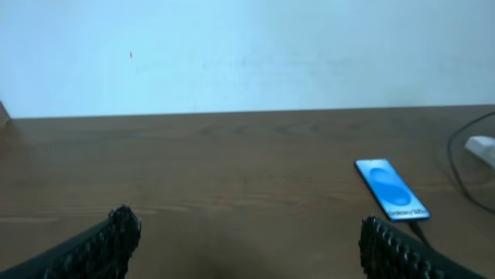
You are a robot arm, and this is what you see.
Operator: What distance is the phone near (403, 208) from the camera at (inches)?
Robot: 17.5 in from the camera.
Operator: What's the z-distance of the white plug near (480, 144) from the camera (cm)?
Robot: Looks like 57.0 cm.
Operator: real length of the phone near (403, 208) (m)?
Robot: Roughly 0.151 m at its longest.
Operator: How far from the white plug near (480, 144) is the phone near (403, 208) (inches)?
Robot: The distance is about 12.0 in.
